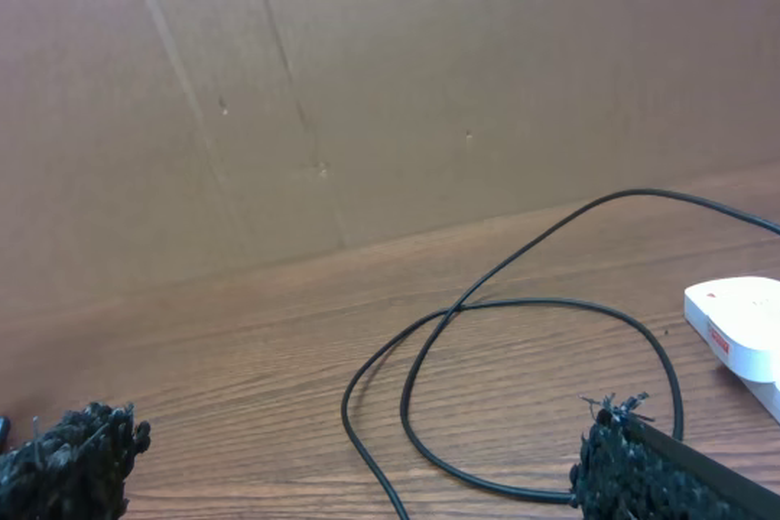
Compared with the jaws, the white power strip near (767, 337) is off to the right.
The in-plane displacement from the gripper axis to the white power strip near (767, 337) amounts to 0.226 metres to the right and 0.078 metres down.
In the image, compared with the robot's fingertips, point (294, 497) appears lower.
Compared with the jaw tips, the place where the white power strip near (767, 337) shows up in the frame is higher.
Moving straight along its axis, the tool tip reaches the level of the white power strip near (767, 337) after 0.149 metres.
